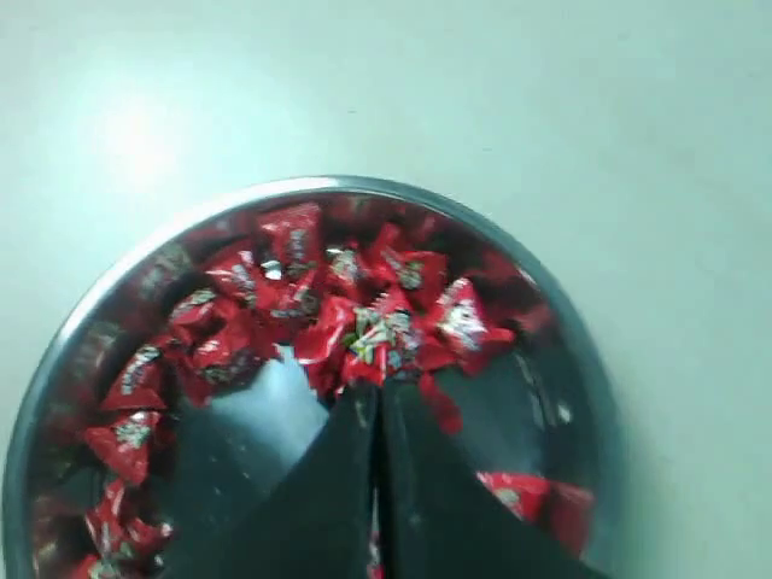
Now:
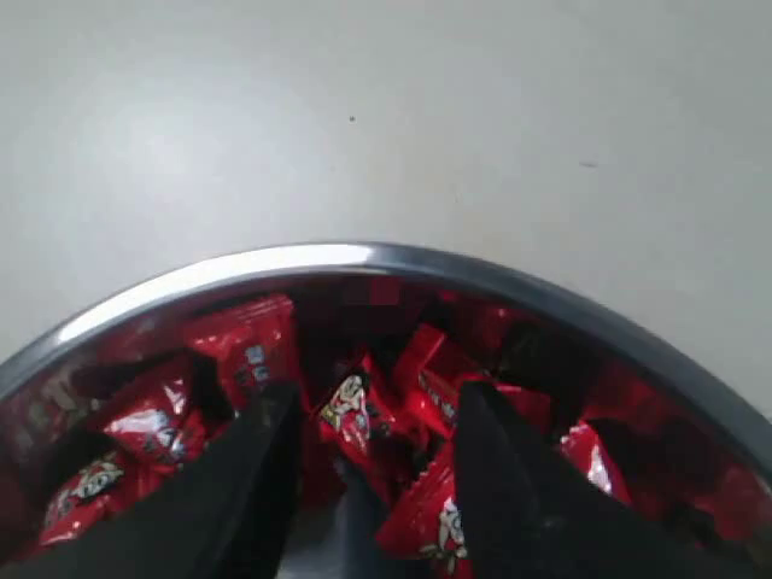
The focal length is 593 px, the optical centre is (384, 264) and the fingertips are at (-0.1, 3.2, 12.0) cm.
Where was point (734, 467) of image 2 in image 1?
[540, 303]
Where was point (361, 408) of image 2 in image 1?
[351, 264]
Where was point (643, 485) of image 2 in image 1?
[493, 310]
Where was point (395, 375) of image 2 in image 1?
[370, 249]
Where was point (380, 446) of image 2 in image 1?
[360, 282]
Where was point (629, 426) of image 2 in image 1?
[488, 279]
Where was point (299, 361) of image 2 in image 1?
[320, 239]
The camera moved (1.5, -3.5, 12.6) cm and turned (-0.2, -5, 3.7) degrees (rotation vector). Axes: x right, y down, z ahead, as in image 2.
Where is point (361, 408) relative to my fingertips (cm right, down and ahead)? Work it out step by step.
In image 1: (351, 264)
Lens distortion: small
With the camera's turn undone = (351, 264) rotated by (0.2, 5, -3.7) degrees = (403, 262)
Parallax in y = 262 - 408 = -146 px
Pixels from centre = 262 - 264 = -2 px
Depth = (focal length * move down - pixels from centre * move ahead) / parallax = (593 * (-3.5) - (-2) * 12.6) / (-146) = (-2075.5 - (-25.2)) / (-146) = -2050.3 / (-146) = 14.0 cm
Right of the camera = (x - centre x) * depth / focal length = (361 - 384) * 14.0 / 593 = -0.5 cm
Down from the camera = (y - centre y) * depth / focal length = (408 - 264) * 14.0 / 593 = 3.4 cm
Offset = (right, down, depth) - fingertips = (-0.5, 3.4, 14.0) - (-0.1, 3.2, 12.0) = (-0.4, 0.2, 2.0) cm
Is that point where the fingertips would close? no
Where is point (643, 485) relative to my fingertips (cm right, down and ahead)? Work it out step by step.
In image 1: (493, 310)
Lens distortion: small
With the camera's turn undone = (493, 310) rotated by (0.2, 5, -3.7) degrees = (550, 300)
Parallax in y = 300 - 485 = -185 px
Pixels from centre = 300 - 264 = 36 px
Depth = (focal length * move down - pixels from centre * move ahead) / parallax = (593 * (-3.5) - 36 * 12.6) / (-185) = (-2075.5 - 453.6) / (-185) = -2529.1 / (-185) = 13.7 cm
Right of the camera = (x - centre x) * depth / focal length = (643 - 384) * 13.7 / 593 = 6.0 cm
Down from the camera = (y - centre y) * depth / focal length = (485 - 264) * 13.7 / 593 = 5.1 cm
Offset = (right, down, depth) - fingertips = (6.0, 5.1, 13.7) - (-0.1, 3.2, 12.0) = (6.1, 1.9, 1.7) cm
Is that point where the fingertips would close? no
